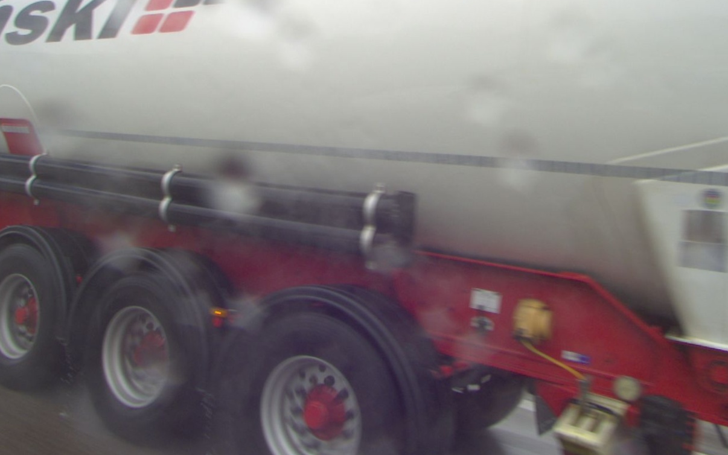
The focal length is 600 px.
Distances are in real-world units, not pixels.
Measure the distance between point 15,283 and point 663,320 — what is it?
15.9ft

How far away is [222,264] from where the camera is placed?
3850 millimetres

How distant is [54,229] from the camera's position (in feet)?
15.9

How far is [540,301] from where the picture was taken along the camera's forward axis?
281cm

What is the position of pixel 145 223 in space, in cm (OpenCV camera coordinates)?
(-148, -3, 402)

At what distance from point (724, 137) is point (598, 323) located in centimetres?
94

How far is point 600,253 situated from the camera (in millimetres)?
2588

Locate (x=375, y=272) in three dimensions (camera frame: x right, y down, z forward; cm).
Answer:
(6, 24, 329)

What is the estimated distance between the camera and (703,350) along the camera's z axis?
252 centimetres

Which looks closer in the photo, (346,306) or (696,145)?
(696,145)

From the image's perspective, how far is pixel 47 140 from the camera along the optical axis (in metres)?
4.34

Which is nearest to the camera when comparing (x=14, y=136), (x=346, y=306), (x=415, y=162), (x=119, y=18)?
(x=415, y=162)

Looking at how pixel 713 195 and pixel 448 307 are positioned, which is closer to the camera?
pixel 713 195

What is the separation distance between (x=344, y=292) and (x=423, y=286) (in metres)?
0.48

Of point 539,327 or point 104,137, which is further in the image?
point 104,137

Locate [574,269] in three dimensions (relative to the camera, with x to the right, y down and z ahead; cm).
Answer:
(95, 18, 270)

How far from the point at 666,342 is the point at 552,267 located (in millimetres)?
529

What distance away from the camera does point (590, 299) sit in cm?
272

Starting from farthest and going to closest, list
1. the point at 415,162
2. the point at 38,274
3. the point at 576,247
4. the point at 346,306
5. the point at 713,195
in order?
the point at 38,274, the point at 346,306, the point at 415,162, the point at 576,247, the point at 713,195

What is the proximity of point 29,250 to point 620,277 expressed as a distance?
474cm

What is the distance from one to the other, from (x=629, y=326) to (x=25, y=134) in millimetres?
4394

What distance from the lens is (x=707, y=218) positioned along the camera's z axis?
7.59ft

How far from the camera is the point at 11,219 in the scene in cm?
441
